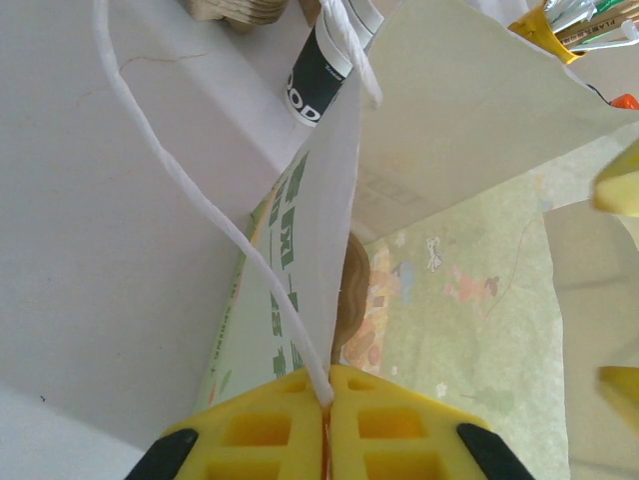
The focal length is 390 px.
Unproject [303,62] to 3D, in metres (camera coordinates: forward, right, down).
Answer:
(0.351, -0.015, -0.158)

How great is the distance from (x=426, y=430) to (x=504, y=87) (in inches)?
6.80

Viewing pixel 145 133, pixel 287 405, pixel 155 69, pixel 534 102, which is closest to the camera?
pixel 287 405

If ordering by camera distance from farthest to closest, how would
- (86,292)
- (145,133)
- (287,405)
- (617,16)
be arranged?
1. (617,16)
2. (145,133)
3. (86,292)
4. (287,405)

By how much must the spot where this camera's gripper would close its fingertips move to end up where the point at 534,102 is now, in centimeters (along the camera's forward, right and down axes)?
(9.4, 10.2, -10.1)

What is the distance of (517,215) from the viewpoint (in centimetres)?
24.8

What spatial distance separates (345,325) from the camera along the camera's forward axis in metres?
0.324

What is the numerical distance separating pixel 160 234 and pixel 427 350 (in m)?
0.224

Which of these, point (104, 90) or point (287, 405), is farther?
point (104, 90)

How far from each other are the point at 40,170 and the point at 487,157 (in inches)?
12.16

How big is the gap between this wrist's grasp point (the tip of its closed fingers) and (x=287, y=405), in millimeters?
24

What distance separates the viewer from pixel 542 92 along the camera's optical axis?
0.181m

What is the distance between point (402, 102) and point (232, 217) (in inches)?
7.62

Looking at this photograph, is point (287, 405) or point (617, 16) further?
point (617, 16)

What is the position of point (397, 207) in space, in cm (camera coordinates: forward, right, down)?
(29.9, 5.9, -2.4)

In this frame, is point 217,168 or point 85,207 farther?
point 217,168

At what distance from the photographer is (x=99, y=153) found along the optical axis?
0.308 meters

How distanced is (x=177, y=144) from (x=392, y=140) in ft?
0.657

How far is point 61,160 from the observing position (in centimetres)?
29.4

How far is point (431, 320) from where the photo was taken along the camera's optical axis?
11.19 inches

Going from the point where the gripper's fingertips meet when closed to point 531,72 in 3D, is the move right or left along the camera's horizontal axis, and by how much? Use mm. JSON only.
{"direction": "right", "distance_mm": 93}

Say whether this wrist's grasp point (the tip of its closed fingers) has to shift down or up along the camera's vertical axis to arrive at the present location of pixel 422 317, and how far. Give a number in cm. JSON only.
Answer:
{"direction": "down", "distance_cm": 2.3}

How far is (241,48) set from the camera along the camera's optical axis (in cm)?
39.6

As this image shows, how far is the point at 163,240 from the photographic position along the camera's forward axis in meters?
0.315

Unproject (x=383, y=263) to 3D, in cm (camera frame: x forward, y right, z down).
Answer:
(33.6, 5.4, 2.1)

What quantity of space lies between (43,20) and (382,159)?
0.297 metres

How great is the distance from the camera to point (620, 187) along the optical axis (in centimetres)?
12.0
